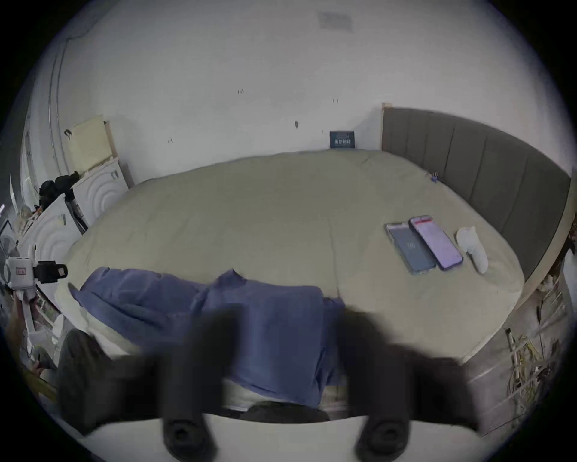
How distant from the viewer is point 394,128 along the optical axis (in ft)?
2.457

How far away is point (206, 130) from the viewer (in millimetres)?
986

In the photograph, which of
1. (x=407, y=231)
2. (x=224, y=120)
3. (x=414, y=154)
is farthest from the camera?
(x=224, y=120)

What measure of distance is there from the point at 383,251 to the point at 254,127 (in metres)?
1.092

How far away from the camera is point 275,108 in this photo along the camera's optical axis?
92.3cm

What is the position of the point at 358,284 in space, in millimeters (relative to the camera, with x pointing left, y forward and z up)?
(-119, 267, -90)

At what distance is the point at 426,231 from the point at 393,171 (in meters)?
0.377

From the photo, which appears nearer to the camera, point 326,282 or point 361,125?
point 326,282

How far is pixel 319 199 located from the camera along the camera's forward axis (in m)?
0.485

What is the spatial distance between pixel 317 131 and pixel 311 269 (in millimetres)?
1043

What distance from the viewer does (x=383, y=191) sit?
0.485m

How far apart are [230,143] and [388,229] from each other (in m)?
1.127

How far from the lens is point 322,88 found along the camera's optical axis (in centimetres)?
83.0

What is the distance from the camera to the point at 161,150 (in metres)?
1.034

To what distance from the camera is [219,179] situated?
745mm

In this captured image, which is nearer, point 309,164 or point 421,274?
point 421,274

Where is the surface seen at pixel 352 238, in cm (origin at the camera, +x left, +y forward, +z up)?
(-13.7, 35.1, -1.6)

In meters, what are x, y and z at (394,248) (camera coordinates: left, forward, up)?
(-0.222, 0.315, -0.035)

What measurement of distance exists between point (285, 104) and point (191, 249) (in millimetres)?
1038

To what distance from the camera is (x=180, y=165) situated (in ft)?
3.699

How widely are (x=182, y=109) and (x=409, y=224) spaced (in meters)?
1.455

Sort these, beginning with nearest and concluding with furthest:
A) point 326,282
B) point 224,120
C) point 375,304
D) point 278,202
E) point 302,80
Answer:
point 375,304, point 326,282, point 278,202, point 302,80, point 224,120

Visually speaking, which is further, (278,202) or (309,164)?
(309,164)
